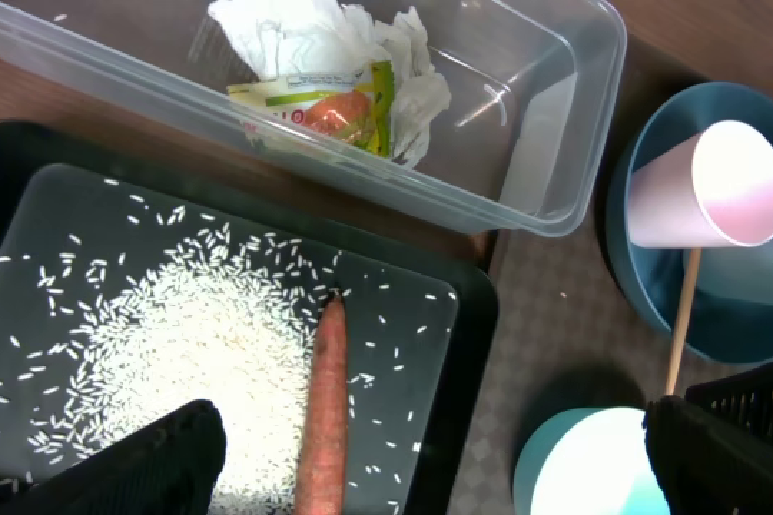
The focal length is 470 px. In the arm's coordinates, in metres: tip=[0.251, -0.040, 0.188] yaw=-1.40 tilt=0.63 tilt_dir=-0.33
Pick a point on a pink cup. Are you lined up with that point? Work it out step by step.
Pink cup: at (677, 219)
Where the gripper would land, going straight down: (325, 342)
Gap right in the picture ≈ 0.203 m
Gap up in the picture ≈ 0.076 m
Picture right, in the arm's axes = (cos(yaw), sin(yaw)) = (cos(-1.40), sin(-1.40)) = (0.170, -0.985)
Picture up, in the arm's axes = (-sin(yaw), cos(yaw)) = (0.985, 0.170)
Move = gap right × picture right + gap up × picture up = 0.203 × (0.170, -0.985) + 0.076 × (0.985, 0.170) = (0.109, -0.187) m
Target = tip + move = (0.251, -0.040) + (0.109, -0.187) = (0.360, -0.227) m
Length of the move = √(0.109² + (-0.187)²) = 0.216 m
Lined up (within 0.02 m)? 0.216 ≥ 0.02, so no
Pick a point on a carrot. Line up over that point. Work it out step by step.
Carrot: at (321, 469)
Where the gripper would land, going straight down: (325, 342)
Gap right in the picture ≈ -0.001 m
Gap up in the picture ≈ -0.068 m
Picture right, in the arm's axes = (cos(yaw), sin(yaw)) = (cos(-1.40), sin(-1.40)) = (0.170, -0.985)
Picture up, in the arm's axes = (-sin(yaw), cos(yaw)) = (0.985, 0.170)
Move = gap right × picture right + gap up × picture up = -0.001 × (0.170, -0.985) + (-0.068) × (0.985, 0.170) = (-0.067, -0.011) m
Target = tip + move = (0.251, -0.040) + (-0.067, -0.011) = (0.184, -0.051) m
Length of the move = √((-0.067)² + (-0.011)²) = 0.068 m
Lined up before the move (within 0.02 m)? 0.068 ≥ 0.02, so no
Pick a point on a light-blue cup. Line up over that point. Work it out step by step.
Light-blue cup: at (760, 279)
Where the gripper would land, going straight down: (325, 342)
Gap right in the picture ≈ 0.268 m
Gap up in the picture ≈ 0.040 m
Picture right, in the arm's axes = (cos(yaw), sin(yaw)) = (cos(-1.40), sin(-1.40)) = (0.170, -0.985)
Picture up, in the arm's axes = (-sin(yaw), cos(yaw)) = (0.985, 0.170)
Move = gap right × picture right + gap up × picture up = 0.268 × (0.170, -0.985) + 0.040 × (0.985, 0.170) = (0.085, -0.257) m
Target = tip + move = (0.251, -0.040) + (0.085, -0.257) = (0.336, -0.297) m
Length of the move = √(0.085² + (-0.257)²) = 0.271 m
Lined up before the move (within 0.02 m)? 0.271 ≥ 0.02, so no
